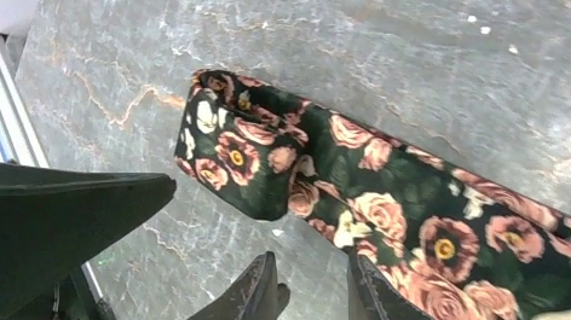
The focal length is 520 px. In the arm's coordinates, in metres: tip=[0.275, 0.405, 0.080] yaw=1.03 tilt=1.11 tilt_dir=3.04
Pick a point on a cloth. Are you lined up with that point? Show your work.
Cloth: at (542, 289)
Spot straight below the gripper: (411, 258)
Offset right in the image ~ 0.046 m
Offset up in the image ~ -0.009 m
Image right, in the arm's axes = (cos(yaw), sin(yaw)) = (cos(1.03), sin(1.03)) = (0.515, 0.857)
Image up, in the arm's axes = (-sin(yaw), cos(yaw)) = (-0.857, 0.515)
Move = offset right * image right + offset up * image up = 0.046 * (0.515, 0.857) + (-0.009) * (-0.857, 0.515) = (0.031, 0.035) m
New position = tip + move = (0.275, 0.405) + (0.031, 0.035) = (0.306, 0.440) m
Distance to move = sqrt(0.031**2 + 0.035**2) = 0.047 m
Lined up (within 0.02 m)? 0.047 >= 0.02, so no
